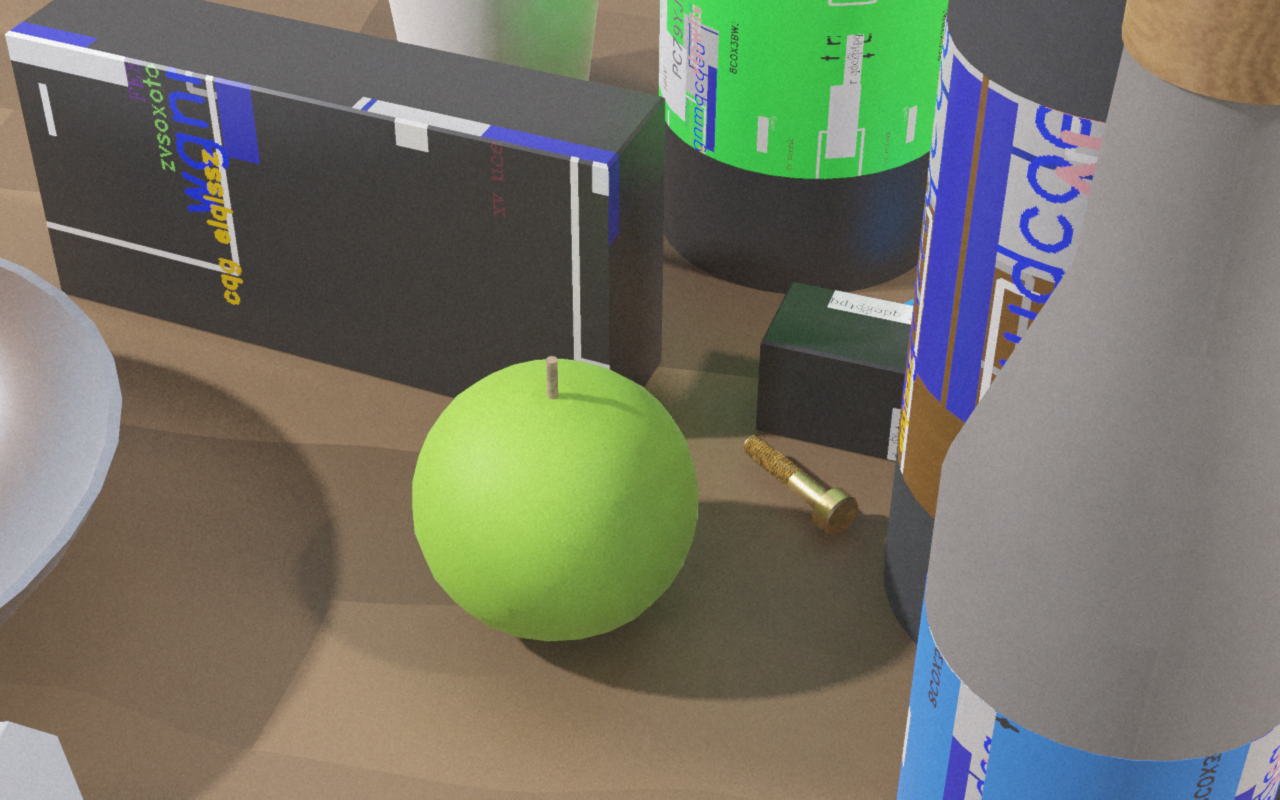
the bolt located at x=823, y=502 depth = 48 centimeters
distance from camera to the point at x=1090, y=143 = 36 centimeters
the point at x=1023, y=248 / the box located at x=344, y=191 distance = 20 centimeters
depth of the box located at x=344, y=191 = 50 centimeters
viewer distance to the point at x=1023, y=248 = 38 centimeters
